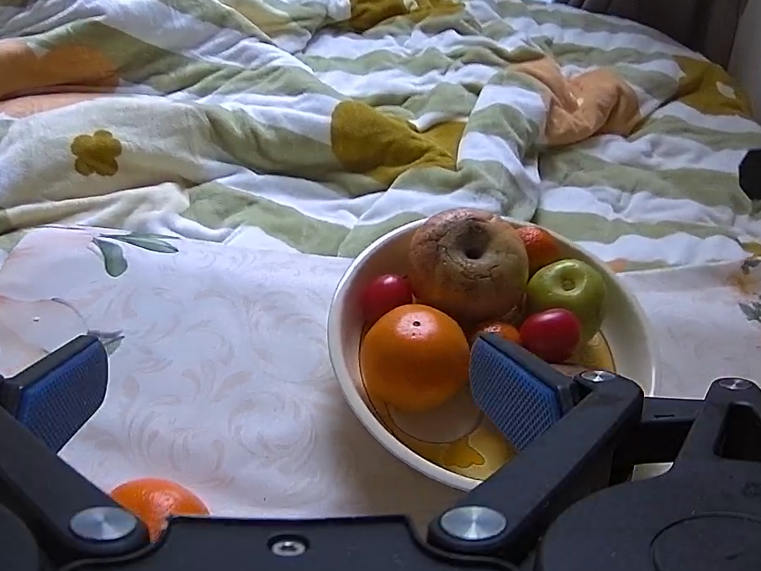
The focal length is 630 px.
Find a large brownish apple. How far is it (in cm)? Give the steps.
Position in the image: (466, 265)
Edges: (467, 211), (467, 325)
Size in pixels = 325 - 211 = 114 px
Real size ≈ 6.6 cm
Depth = focal length · real size / size in pixels = 630 · 6.6 / 114 = 36.5 cm
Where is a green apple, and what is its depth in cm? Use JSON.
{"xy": [566, 290], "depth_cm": 33.8}
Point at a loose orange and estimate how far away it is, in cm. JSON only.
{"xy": [154, 502], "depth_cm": 25.2}
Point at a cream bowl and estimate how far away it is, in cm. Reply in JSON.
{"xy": [636, 329], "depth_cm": 33.9}
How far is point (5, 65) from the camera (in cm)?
85.4
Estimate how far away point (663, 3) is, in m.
1.252
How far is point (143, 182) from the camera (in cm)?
76.1
